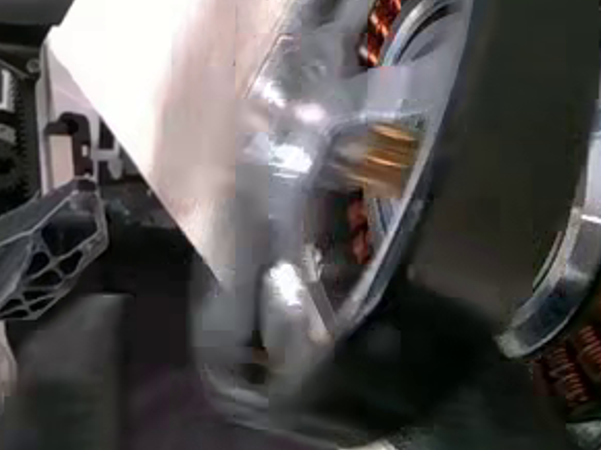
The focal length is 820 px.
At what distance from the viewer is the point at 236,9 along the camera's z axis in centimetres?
28.6

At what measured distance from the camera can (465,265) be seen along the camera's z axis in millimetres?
73

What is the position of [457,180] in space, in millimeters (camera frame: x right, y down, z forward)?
(13, -4, 74)

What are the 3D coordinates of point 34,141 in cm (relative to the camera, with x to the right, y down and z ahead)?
(-8.2, -2.6, 24.6)

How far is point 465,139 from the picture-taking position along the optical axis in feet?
0.247

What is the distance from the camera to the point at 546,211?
0.079 m

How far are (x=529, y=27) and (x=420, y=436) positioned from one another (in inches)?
1.62

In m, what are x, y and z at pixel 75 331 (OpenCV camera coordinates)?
(-0.026, 0.012, 0.093)

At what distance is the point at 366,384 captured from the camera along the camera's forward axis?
0.253 feet

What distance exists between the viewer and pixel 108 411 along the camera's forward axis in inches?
2.99

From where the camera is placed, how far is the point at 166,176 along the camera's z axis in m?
0.362

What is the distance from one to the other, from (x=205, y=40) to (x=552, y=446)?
0.265m

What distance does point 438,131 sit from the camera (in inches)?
2.95

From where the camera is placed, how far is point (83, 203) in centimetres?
17.9
